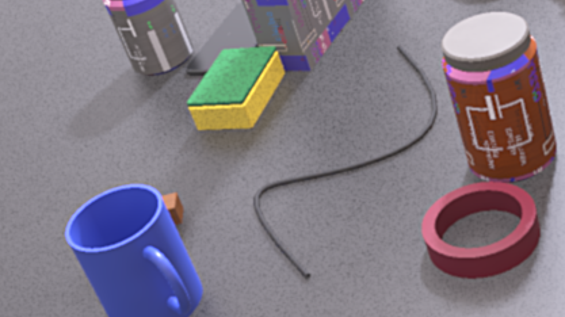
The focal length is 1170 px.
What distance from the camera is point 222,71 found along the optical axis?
4.259 feet

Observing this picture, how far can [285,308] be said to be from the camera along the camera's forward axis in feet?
3.30

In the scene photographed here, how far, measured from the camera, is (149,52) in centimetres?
139.4

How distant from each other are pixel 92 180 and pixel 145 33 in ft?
0.68

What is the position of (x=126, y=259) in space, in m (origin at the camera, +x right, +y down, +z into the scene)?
(-0.130, 0.084, 0.980)

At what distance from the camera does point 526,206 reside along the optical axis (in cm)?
97.8

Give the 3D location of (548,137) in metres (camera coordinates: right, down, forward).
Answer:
(0.236, -0.019, 1.032)

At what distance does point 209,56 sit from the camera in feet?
4.59

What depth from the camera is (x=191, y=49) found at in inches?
56.24

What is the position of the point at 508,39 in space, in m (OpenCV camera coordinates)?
(0.191, -0.100, 0.982)

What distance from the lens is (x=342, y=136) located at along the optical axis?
3.912ft

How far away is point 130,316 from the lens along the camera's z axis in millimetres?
1016

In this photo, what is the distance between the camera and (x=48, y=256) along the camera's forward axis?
1177 millimetres
